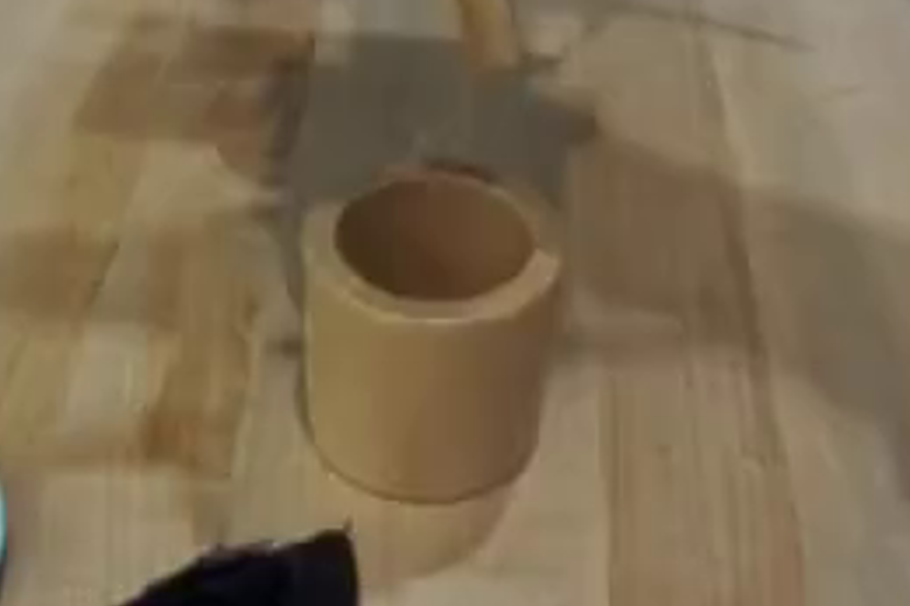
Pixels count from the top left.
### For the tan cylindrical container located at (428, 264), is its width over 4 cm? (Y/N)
Y.

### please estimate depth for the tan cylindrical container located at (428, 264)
0.307 m.

